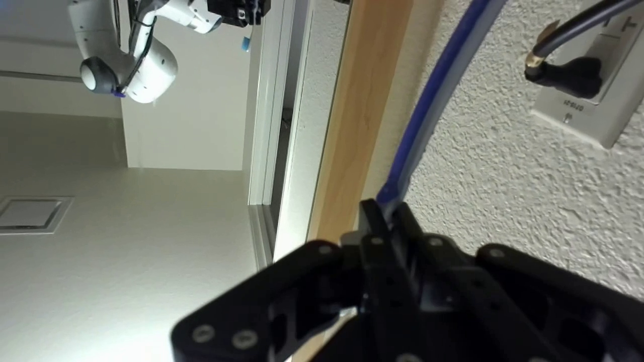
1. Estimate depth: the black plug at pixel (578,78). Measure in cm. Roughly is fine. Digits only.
23
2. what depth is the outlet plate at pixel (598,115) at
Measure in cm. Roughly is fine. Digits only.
24
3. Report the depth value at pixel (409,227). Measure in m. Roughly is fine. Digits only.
0.14
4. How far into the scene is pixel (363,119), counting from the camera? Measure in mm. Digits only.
462
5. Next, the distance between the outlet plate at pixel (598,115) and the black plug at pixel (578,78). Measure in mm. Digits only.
30
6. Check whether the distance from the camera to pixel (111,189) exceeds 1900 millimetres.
Yes
